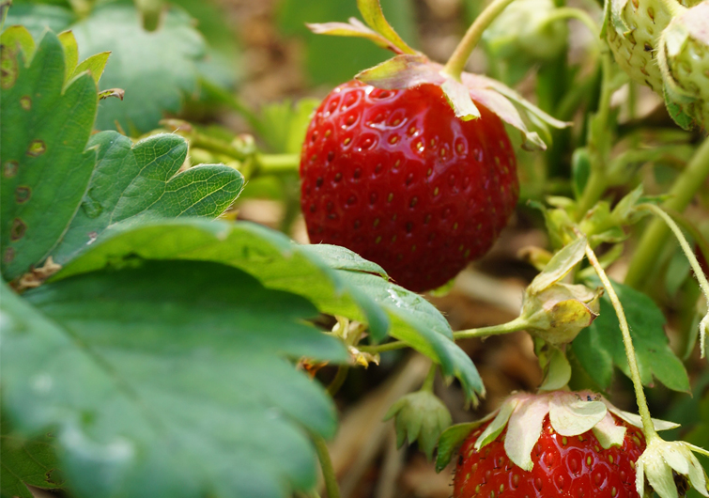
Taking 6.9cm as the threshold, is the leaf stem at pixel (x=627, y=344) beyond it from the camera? Yes.
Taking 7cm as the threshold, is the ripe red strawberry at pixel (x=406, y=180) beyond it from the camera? Yes.
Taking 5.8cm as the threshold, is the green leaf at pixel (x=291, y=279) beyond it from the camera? Yes.
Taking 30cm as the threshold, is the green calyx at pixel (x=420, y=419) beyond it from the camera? No.
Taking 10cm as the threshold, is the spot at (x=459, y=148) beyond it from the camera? Yes.
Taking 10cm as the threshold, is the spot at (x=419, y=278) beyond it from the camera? Yes.
